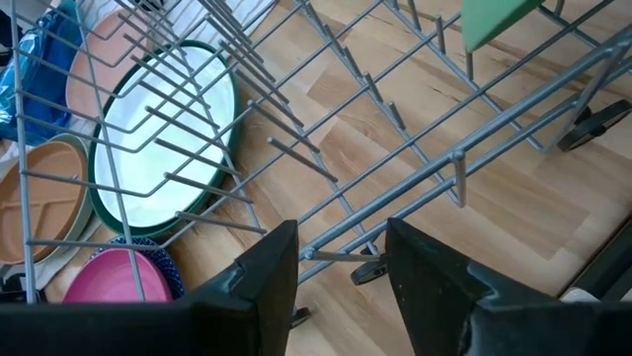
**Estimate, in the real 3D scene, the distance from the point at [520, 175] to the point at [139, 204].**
39.9 cm

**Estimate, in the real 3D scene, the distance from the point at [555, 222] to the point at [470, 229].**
5.8 cm

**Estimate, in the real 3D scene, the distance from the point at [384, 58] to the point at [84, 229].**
46.4 cm

